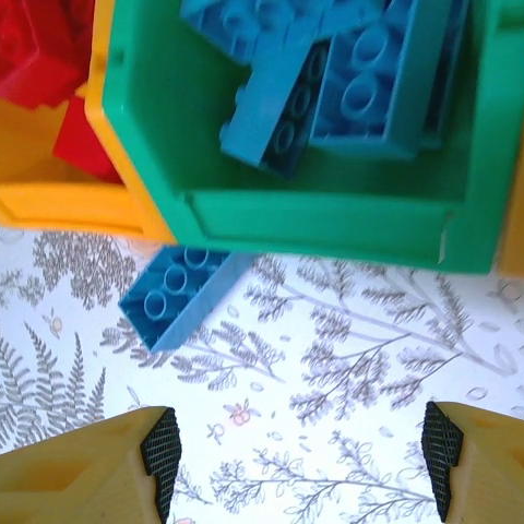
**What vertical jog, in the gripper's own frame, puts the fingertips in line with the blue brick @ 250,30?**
Up by 8.3 centimetres.

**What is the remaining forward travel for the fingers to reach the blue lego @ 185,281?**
Approx. 9.8 centimetres.

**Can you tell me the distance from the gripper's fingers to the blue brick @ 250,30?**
Approx. 13.1 centimetres.

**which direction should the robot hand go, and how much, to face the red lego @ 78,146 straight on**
Left by 10.4 centimetres, then up by 3.6 centimetres.

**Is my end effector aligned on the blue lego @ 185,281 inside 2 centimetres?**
No.

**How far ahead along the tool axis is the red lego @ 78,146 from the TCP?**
Approx. 13.7 centimetres.

